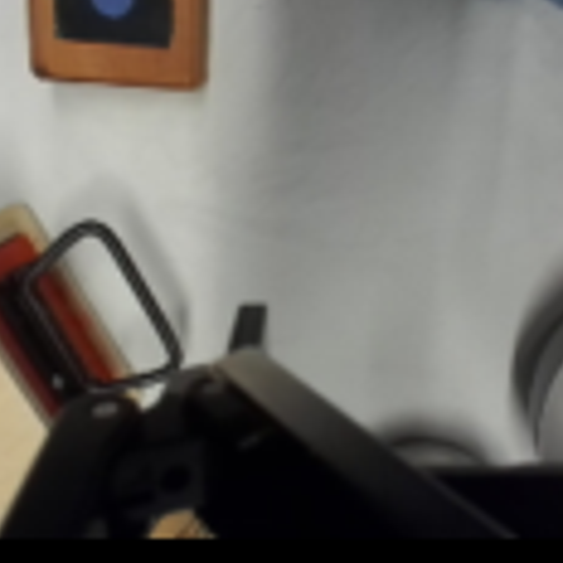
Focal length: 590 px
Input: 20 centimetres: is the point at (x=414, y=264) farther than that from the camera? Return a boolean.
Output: true
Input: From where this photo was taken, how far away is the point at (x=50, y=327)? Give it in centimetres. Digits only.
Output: 33.7
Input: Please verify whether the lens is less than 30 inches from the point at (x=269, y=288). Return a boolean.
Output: true
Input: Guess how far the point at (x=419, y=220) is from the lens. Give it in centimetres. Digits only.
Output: 36.9
